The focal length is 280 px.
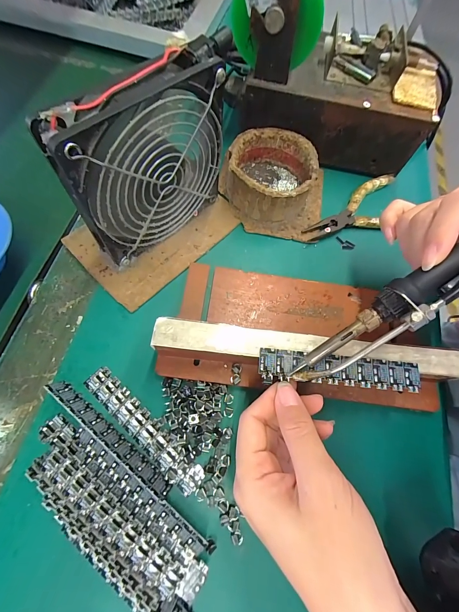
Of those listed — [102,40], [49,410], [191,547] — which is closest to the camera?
[191,547]

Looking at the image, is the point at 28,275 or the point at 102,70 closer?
the point at 28,275

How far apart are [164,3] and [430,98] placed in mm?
367

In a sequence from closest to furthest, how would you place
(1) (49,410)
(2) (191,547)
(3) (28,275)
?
(2) (191,547)
(1) (49,410)
(3) (28,275)

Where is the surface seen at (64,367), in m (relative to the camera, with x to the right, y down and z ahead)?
(-0.126, 0.047, 0.212)

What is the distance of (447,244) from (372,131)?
0.17 m

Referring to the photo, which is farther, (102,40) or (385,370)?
(102,40)

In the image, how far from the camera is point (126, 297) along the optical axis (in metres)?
0.23

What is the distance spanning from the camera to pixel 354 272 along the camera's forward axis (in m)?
0.26

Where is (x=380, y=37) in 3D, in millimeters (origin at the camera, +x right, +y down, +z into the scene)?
(141, -250, 258)

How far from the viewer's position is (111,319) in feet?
0.75

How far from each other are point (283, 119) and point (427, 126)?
13.2 centimetres

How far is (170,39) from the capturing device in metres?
0.35

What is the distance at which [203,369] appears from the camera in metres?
0.21

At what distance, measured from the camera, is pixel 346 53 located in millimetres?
259

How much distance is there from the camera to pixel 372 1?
46.0 centimetres

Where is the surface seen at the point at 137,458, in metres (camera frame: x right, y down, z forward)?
(-0.062, 0.102, 0.186)

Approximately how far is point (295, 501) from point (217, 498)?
6.7cm

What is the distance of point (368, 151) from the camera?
28.6cm

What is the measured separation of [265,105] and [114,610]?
1.306ft

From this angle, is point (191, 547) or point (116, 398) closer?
point (191, 547)

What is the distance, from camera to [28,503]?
0.587 ft

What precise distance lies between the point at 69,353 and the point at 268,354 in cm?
15.5
